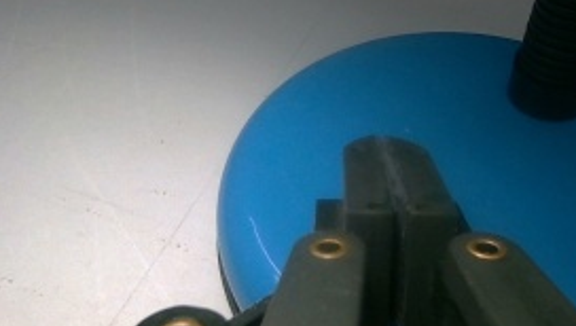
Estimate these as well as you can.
the surface at (13, 291) camera range: 148 millimeters.
the surface at (335, 225) depth estimate: 84 millimeters.
Euclidean distance the surface at (335, 225) to the surface at (558, 244): 59 millimeters.
farther one between the surface at (452, 318) and the surface at (96, 145): The surface at (96, 145).
